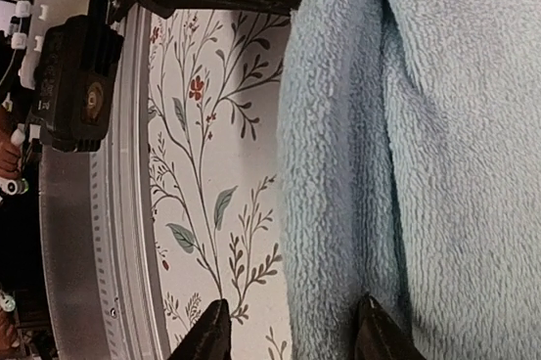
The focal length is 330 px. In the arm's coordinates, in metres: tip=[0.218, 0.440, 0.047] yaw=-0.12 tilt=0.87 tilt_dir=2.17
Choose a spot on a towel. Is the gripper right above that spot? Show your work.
Towel: at (439, 114)
Where the gripper would land: (292, 313)
Gap right in the picture ≈ 0.041 m
Gap up in the picture ≈ 0.059 m
Picture right, in the arm's axes = (cos(yaw), sin(yaw)) = (cos(-0.12), sin(-0.12)) = (0.993, -0.120)
Picture up, in the arm's axes = (-sin(yaw), cos(yaw)) = (0.120, 0.993)
Move = gap right × picture right + gap up × picture up = 0.041 × (0.993, -0.120) + 0.059 × (0.120, 0.993) = (0.048, 0.054) m
Target = tip + move = (0.218, 0.440) + (0.048, 0.054) = (0.266, 0.494) m
Length of the move = √(0.048² + 0.054²) = 0.072 m
Lined up (within 0.02 m)? 0.072 ≥ 0.02, so no
